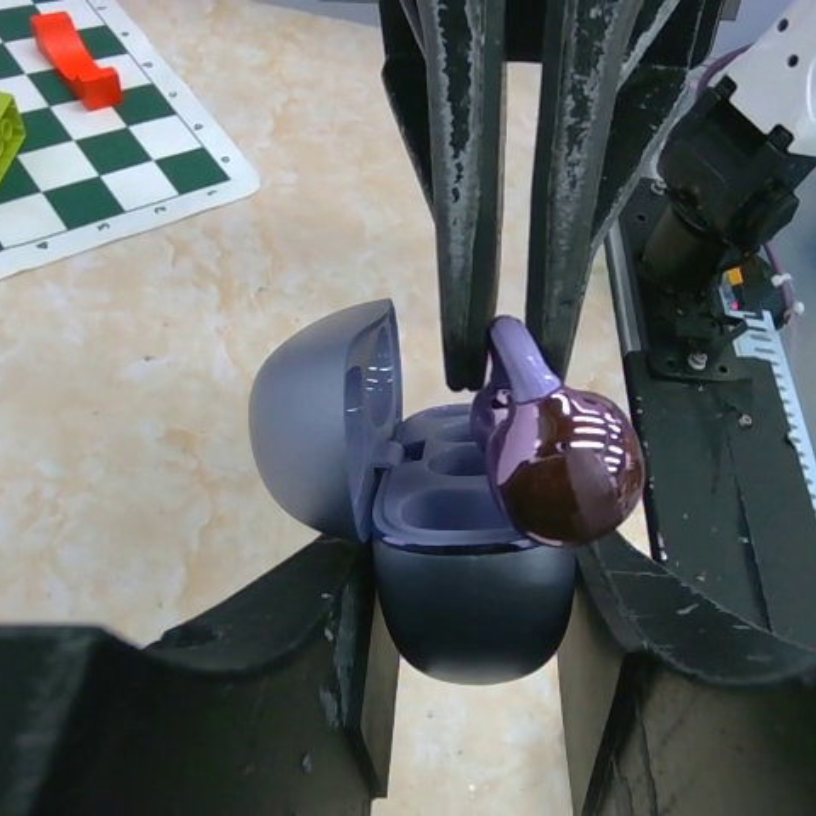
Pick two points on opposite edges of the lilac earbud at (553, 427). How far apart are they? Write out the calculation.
Physical size ≈ 1.5 cm
Edges: (495, 493), (585, 391)
Size in the image = sqrt((585 - 495)^2 + (493 - 391)^2) = 136 px
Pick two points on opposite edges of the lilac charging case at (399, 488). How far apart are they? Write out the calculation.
Physical size ≈ 5.7 cm
Edges: (287, 342), (537, 667)
Size in the image = sqrt((537 - 287)^2 + (667 - 342)^2) = 410 px
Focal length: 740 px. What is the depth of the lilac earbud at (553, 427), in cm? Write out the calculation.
Depth = focal length * physical size / size in the image = 740 * 1.5 / 136 = 8.2 cm
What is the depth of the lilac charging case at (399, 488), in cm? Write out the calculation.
Depth = focal length * physical size / size in the image = 740 * 5.7 / 410 = 10.3 cm
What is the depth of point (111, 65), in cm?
54.1
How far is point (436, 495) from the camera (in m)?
0.099
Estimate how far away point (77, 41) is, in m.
0.522
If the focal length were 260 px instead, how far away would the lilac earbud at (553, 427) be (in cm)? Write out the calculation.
Depth = focal length * physical size / size in the image = 260 * 1.5 / 136 = 2.9 cm
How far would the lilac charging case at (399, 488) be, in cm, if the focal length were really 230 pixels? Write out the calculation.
Depth = focal length * physical size / size in the image = 230 * 5.7 / 410 = 3.2 cm
